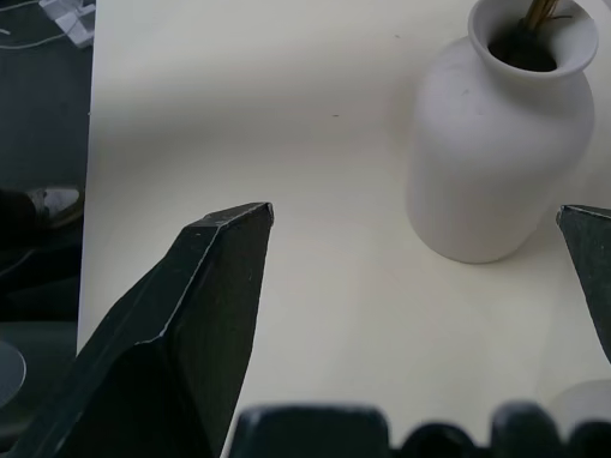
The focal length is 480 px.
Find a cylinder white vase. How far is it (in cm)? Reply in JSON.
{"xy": [501, 131], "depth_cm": 18.8}
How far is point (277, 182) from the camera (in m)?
0.301
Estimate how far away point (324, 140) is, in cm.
31.8
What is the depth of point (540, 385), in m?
0.245
